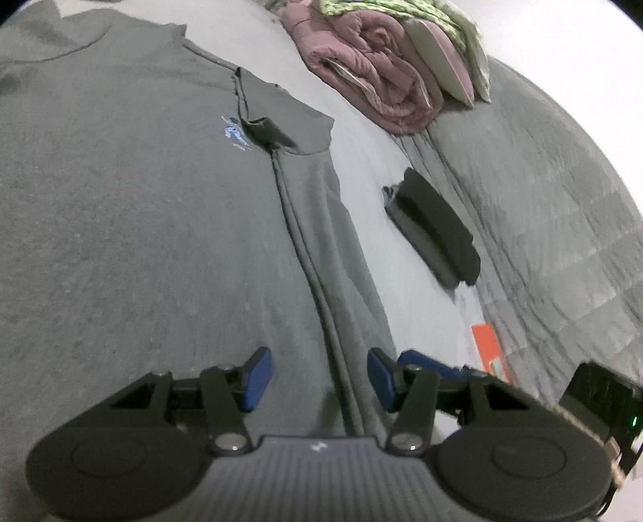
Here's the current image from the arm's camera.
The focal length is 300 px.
How far off is the small blue logo at pixel (235, 135) from whoever took this picture? Tell me briefly. -> Close to 24 cm.
How far does the spot at (256, 152) sit from the folded black garment at pixel (434, 229)? Tell me briefly. -> Looks like 32 cm.
Is the spot at (121, 68) at a shallower depth than the spot at (82, 356)? -> No
Tell me which of the folded black garment at pixel (434, 229) and the grey t-shirt at pixel (141, 225) is more distant from the lens. Tell me briefly. -> Farther: the folded black garment
closest to cam between the spot at (364, 229) and the spot at (424, 277)? Answer in a sentence. -> The spot at (364, 229) is closer to the camera.
How far into the scene is the spot at (118, 76), counting from the camera? Answer in a sentence. -> The camera is 15 cm from the spot at (118, 76).
